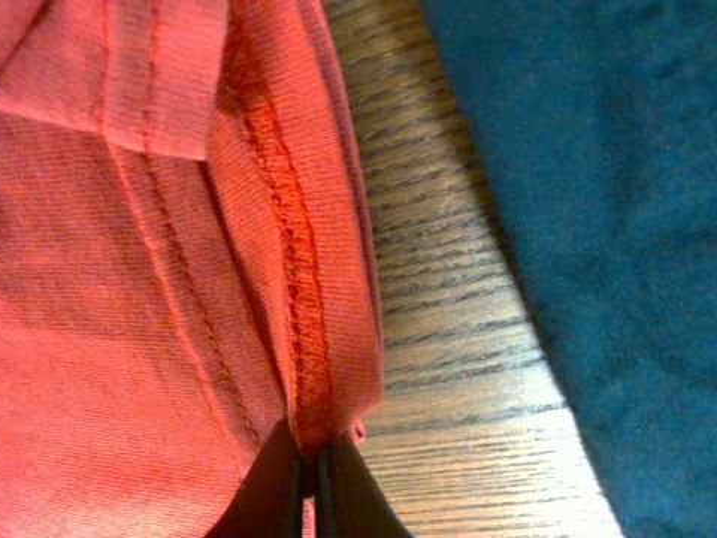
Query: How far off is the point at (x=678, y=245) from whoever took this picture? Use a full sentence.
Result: In this image, the depth of the point at (x=678, y=245) is roughly 7.2 centimetres.
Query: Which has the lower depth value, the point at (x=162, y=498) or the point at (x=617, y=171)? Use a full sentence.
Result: Of the point at (x=162, y=498) and the point at (x=617, y=171), the one in front from the camera's view is the point at (x=617, y=171).
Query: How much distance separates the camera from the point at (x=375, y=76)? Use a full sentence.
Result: Along the camera's viewing axis, the point at (x=375, y=76) is 7.3 centimetres out.
